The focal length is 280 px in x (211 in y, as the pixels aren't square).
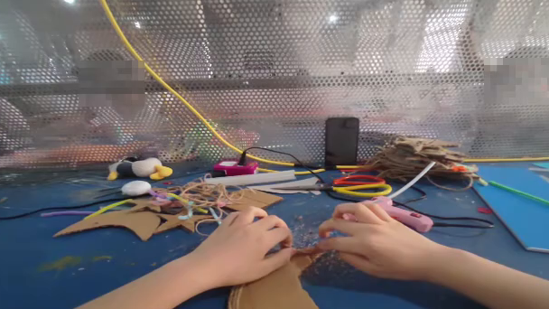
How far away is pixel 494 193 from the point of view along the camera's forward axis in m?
0.529

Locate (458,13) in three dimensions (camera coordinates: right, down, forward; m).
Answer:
(2.490, -2.477, 4.333)

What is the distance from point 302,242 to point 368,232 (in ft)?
0.396

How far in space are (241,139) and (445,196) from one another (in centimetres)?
63.1

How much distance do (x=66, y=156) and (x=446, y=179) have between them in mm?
1022

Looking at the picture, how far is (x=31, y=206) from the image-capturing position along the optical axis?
0.526 metres

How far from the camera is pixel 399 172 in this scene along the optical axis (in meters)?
0.615

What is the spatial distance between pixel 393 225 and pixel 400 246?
40mm

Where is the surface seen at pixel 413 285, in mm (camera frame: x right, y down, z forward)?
(153, 189, 286)

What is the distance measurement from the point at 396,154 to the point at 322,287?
456mm

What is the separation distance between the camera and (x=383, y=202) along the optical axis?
45.9cm

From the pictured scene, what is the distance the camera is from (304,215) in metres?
0.462

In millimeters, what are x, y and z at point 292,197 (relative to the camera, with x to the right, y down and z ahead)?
(34, 110, 540)

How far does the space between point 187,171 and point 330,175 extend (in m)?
0.350

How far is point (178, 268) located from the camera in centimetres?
25.9

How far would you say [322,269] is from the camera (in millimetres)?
320

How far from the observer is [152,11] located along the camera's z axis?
3.577 meters

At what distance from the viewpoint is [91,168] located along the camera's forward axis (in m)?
0.752
